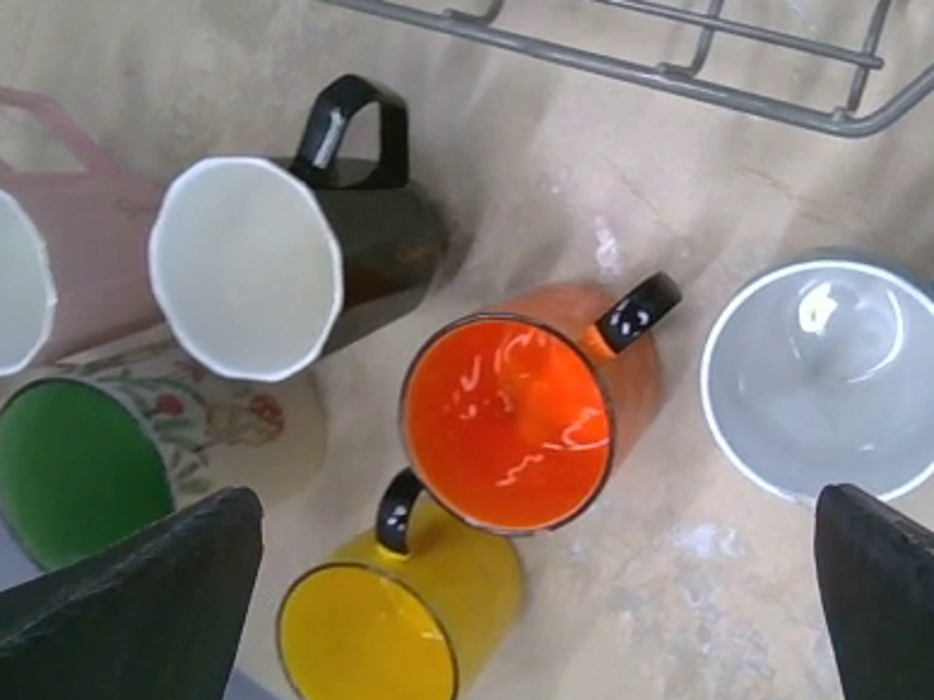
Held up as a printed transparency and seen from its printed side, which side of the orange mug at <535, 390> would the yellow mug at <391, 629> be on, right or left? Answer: left
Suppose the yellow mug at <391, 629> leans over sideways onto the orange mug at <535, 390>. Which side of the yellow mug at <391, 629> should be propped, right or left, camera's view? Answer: right
